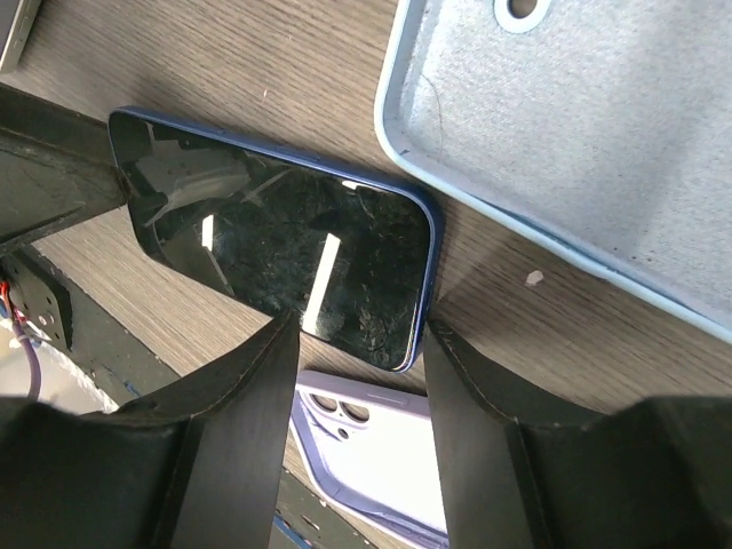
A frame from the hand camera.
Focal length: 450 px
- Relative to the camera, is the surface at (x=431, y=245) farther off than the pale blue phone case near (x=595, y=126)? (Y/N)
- Y
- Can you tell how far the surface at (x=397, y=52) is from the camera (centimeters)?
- I'd estimate 11.1 cm.
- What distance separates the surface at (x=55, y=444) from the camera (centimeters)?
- I'd say 3.9 cm.
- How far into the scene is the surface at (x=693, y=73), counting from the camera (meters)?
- Roughly 0.087 m.
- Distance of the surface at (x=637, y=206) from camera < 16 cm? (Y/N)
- Y
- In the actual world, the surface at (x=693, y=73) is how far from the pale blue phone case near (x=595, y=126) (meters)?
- 0.019 m or so.
